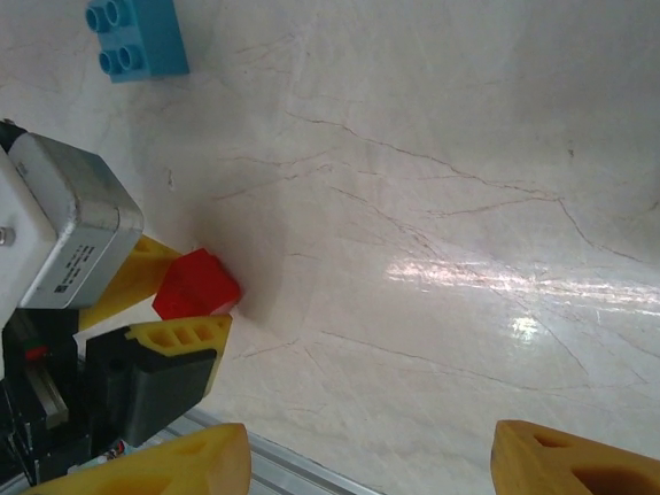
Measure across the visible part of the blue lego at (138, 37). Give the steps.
Actual size ~ 3.5 cm
Edges: (100, 42), (179, 32)
Size in pixels = sqrt((179 - 100)**2 + (42 - 32)**2) = 80 px
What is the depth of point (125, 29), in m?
0.180
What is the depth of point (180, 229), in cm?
24.8
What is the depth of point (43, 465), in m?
0.158
